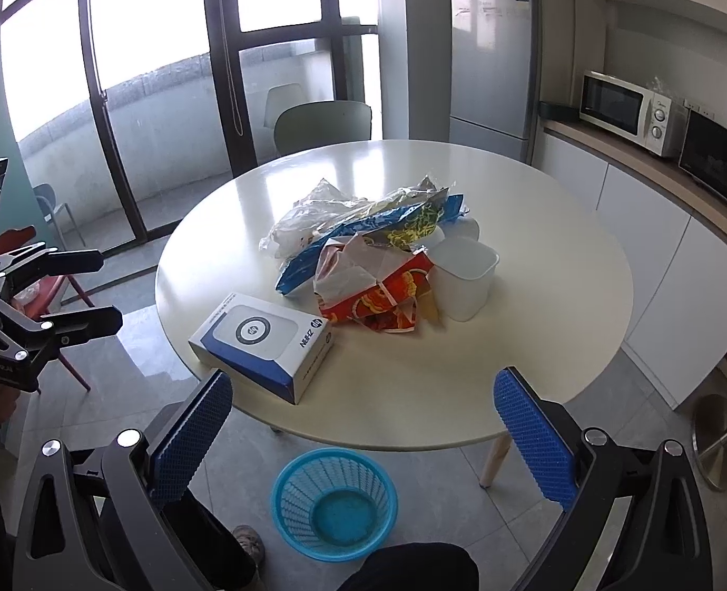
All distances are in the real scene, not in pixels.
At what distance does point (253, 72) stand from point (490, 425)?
7.781 feet

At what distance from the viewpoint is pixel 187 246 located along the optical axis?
45.5 cm

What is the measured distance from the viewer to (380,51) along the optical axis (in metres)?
1.644

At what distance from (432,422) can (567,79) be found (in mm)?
1578

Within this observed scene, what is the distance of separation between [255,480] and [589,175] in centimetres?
158.9

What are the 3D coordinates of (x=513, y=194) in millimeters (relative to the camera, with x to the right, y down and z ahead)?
(273, -180, 528)

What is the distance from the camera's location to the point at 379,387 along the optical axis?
0.265 meters

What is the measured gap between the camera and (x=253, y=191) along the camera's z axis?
1.941 feet

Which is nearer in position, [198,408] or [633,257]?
[198,408]

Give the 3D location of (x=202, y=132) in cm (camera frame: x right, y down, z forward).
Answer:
(-108.7, -108.4, 180.0)

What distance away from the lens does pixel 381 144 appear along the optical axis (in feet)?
2.508

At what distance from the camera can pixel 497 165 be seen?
63.9 cm

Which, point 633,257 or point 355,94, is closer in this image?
point 633,257

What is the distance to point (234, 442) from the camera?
920 mm

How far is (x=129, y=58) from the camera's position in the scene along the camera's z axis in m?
1.202

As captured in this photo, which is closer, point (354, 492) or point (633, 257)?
point (354, 492)

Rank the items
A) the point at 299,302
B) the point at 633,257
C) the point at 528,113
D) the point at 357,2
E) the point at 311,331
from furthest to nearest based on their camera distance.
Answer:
the point at 357,2 > the point at 528,113 > the point at 633,257 > the point at 299,302 > the point at 311,331

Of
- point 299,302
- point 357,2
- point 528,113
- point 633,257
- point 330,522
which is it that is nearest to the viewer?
point 299,302

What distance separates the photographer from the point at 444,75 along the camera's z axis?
1.498m

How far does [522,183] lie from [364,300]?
0.486m

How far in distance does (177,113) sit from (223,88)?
0.378 meters

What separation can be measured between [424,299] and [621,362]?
1222 millimetres

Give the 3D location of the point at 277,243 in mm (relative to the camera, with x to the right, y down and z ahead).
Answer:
(-88, -53, 326)
